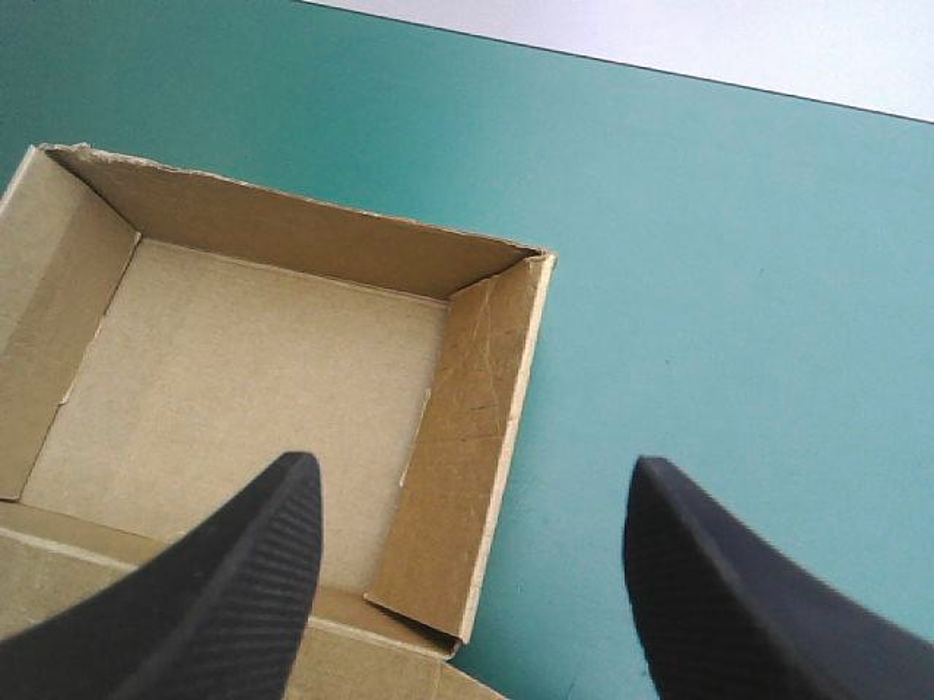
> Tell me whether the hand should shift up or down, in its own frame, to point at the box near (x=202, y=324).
down
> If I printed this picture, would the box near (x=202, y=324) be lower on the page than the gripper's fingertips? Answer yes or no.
no
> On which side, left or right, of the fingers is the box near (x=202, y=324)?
left
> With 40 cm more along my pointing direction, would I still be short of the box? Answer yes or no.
no
